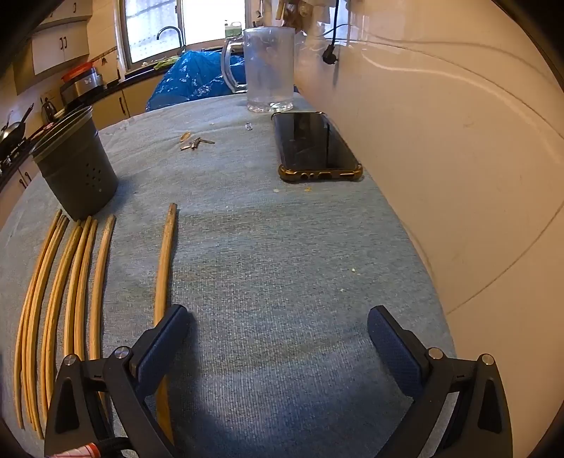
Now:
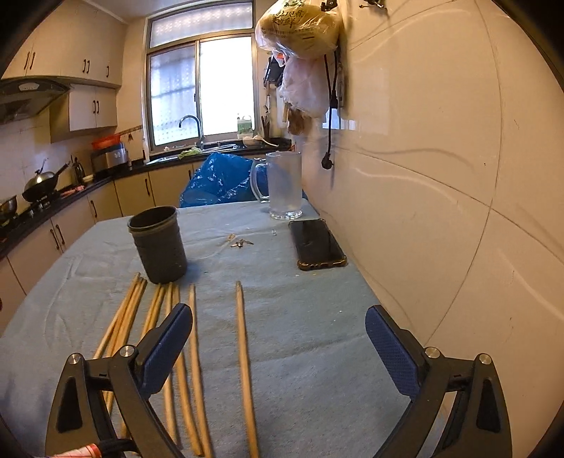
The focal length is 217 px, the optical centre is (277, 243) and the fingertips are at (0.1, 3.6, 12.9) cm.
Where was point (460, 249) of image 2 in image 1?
[542, 186]
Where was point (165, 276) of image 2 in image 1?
[86, 208]
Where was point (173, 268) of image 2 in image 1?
[93, 194]
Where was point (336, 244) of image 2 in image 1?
[345, 146]
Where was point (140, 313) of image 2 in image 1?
[52, 272]
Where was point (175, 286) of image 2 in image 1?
[92, 222]
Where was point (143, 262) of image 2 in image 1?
[56, 194]
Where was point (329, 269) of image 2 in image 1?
[332, 183]
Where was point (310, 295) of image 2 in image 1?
[296, 230]
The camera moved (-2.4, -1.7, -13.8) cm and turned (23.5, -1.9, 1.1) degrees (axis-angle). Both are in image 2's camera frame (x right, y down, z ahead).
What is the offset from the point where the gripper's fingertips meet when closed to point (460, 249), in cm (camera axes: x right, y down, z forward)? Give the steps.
In image 1: (542, 186)
Lens distortion: too large to triangulate
Depth ≈ 21.8 cm
Right of the camera ≈ 25.0 cm
Down from the camera ≈ 0.8 cm
From the fingertips = (right, down, depth) - fingertips = (25.0, 0.8, 21.8) - (0.1, 3.6, 12.9) = (24.9, -2.8, 8.9) cm
If I closed now, would that point be between the fingertips? no
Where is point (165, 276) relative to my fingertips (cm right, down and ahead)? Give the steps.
In image 1: (86, 208)
Lens distortion: too large to triangulate
Depth ≈ 29.9 cm
Right of the camera ≈ -17.2 cm
Down from the camera ≈ 5.1 cm
From the fingertips = (right, down, depth) - fingertips = (-17.2, 5.1, 29.9) - (0.1, 3.6, 12.9) = (-17.3, 1.5, 17.0) cm
If I closed now, would that point be between the fingertips? no
